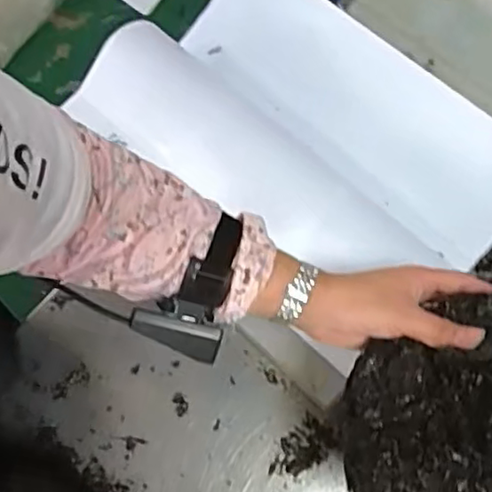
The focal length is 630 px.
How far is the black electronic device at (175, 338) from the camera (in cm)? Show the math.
Edge pixels: (128, 321), (220, 346)
Physical size: about 7.3 cm
Size in pixels = sqrt((220 - 128)^2 + (346 - 321)^2) = 95 px
Depth = focal length * physical size / size in pixels = 630 * 7.3 / 95 = 48.4 cm
